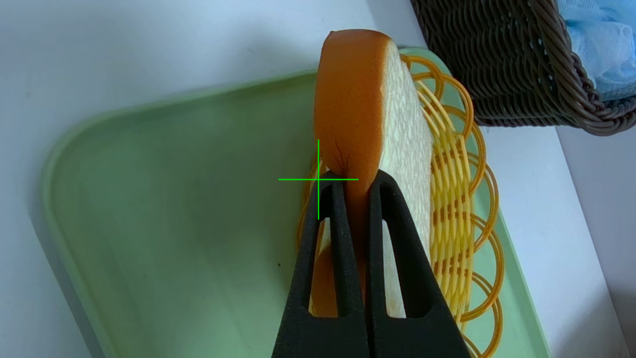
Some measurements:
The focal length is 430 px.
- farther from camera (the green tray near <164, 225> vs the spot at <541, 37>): spot at <541, 37>
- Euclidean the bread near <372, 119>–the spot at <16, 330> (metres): 0.143
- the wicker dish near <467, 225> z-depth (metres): 0.229
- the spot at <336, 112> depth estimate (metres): 0.120
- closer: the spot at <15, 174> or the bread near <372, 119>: bread near <372, 119>
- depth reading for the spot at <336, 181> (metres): 0.112
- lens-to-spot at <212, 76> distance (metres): 0.214
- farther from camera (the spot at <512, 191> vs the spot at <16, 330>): spot at <512, 191>
